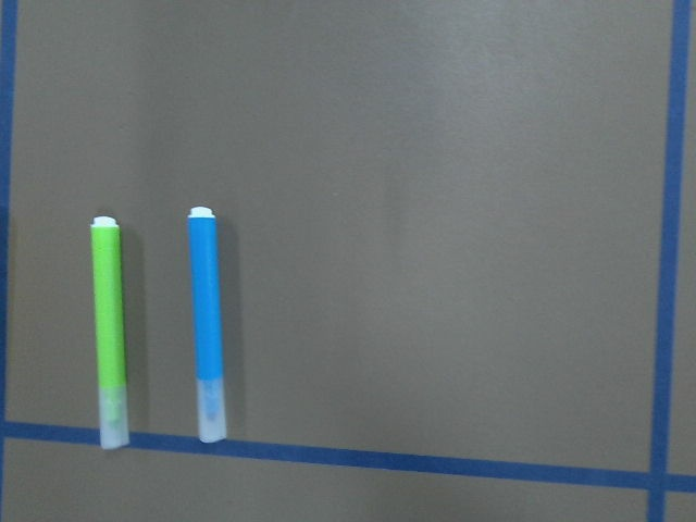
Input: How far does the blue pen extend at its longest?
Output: Approx. 13.9 centimetres
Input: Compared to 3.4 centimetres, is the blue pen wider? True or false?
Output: False
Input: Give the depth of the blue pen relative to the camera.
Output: Approx. 28.6 centimetres
